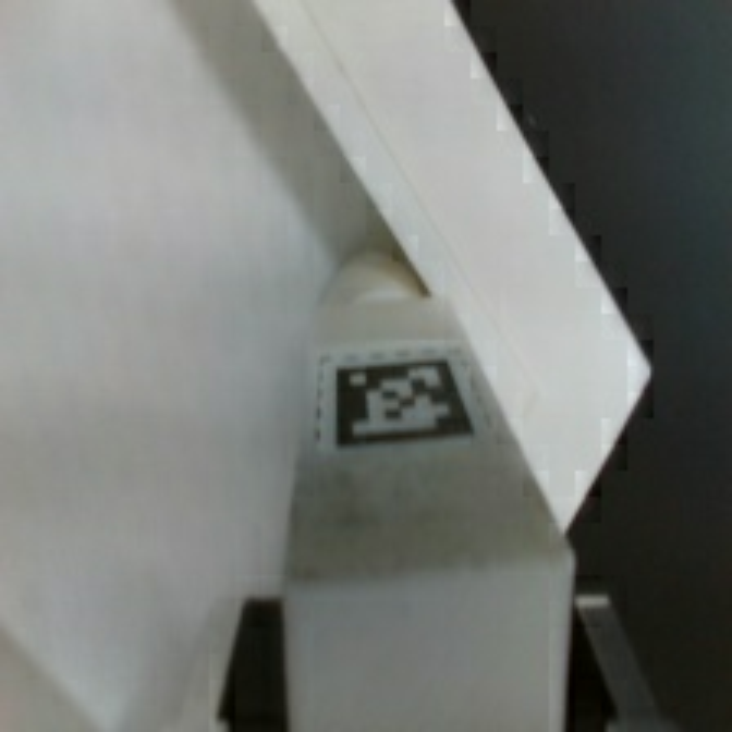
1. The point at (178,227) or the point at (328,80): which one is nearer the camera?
point at (328,80)
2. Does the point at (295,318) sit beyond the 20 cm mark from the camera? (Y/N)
N.
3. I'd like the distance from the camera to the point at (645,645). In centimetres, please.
17.1
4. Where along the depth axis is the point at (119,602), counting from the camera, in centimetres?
15.3
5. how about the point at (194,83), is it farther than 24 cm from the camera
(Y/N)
N.
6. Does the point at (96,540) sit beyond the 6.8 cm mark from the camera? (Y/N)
Y.
